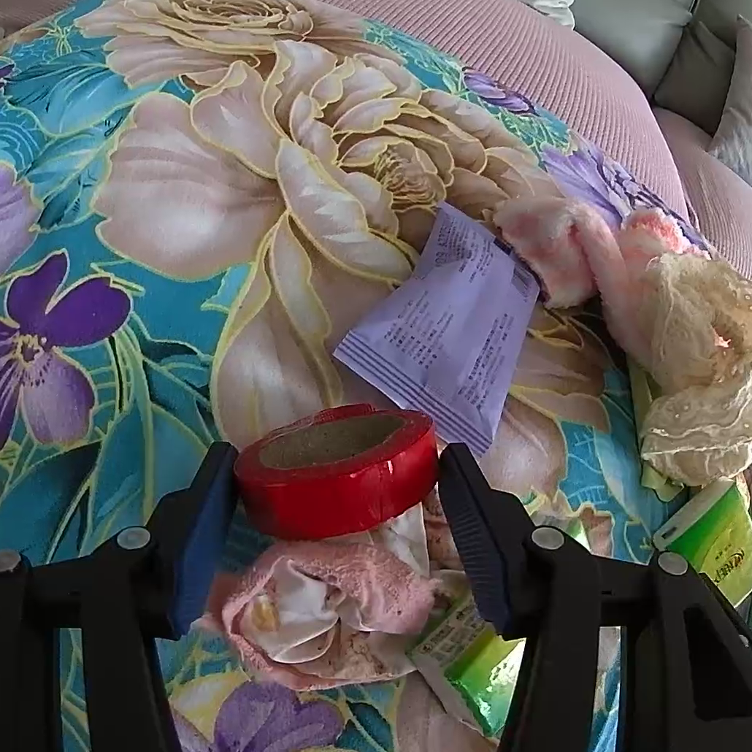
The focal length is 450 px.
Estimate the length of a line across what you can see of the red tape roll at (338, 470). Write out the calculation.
True span ≈ 4.9 cm
Opposite edges: (240, 495), (436, 449)
Span in the image = √((436 − 240)² + (495 − 449)²) = 201 px
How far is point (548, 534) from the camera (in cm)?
7.2
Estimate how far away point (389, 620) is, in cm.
9.6
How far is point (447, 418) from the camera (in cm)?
14.6
